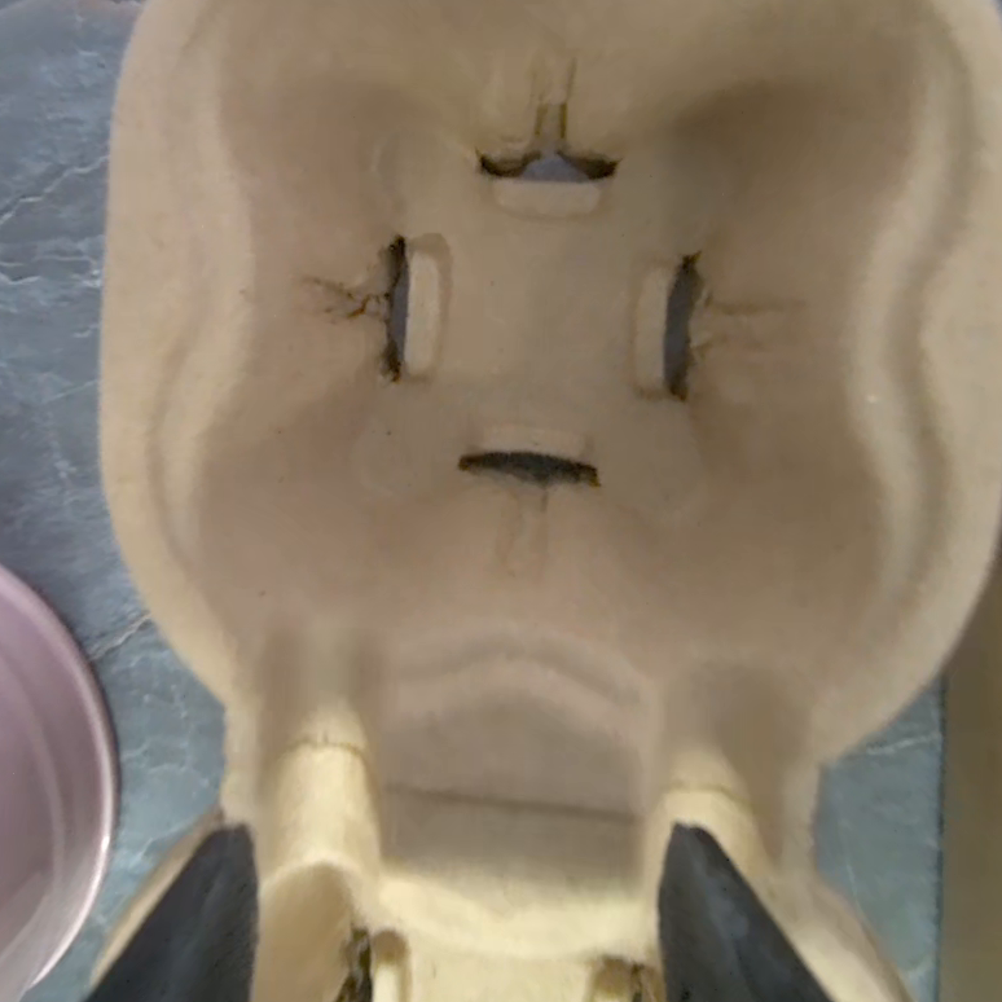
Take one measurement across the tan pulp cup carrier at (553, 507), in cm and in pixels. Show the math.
Actual size ≈ 9.4 cm
Edge pixels: (109, 496), (999, 520)
Size in pixels = √((999 − 109)² + (520 − 496)²) = 890 px
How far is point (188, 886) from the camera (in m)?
0.081
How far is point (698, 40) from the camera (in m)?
0.107
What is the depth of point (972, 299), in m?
0.088
